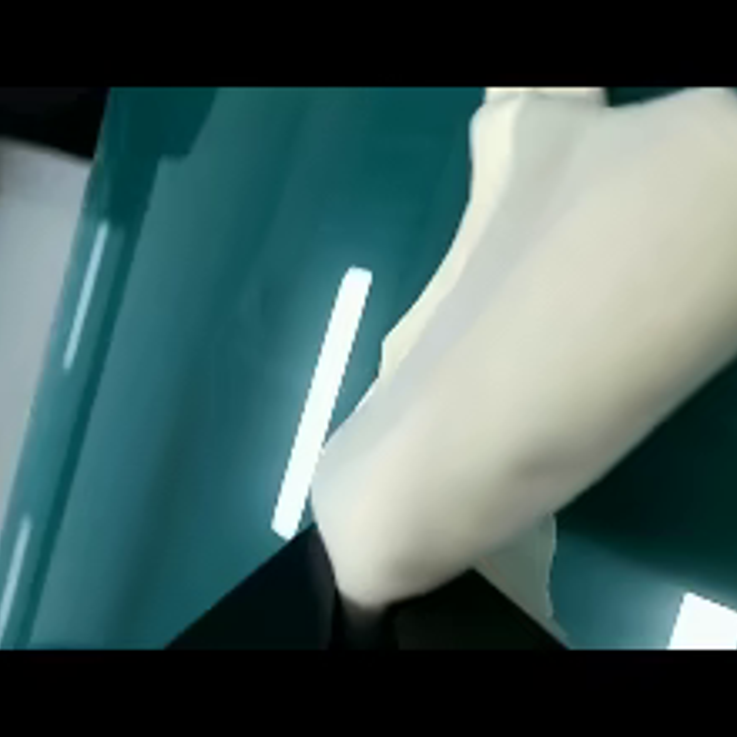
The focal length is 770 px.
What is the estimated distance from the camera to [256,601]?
0.115m

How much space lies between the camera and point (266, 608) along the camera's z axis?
0.113 meters

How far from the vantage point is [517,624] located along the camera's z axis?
0.366ft

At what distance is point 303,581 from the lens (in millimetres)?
124

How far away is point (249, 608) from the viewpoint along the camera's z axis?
11.3 centimetres

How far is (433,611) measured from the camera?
119mm

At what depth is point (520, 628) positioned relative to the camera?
110 millimetres
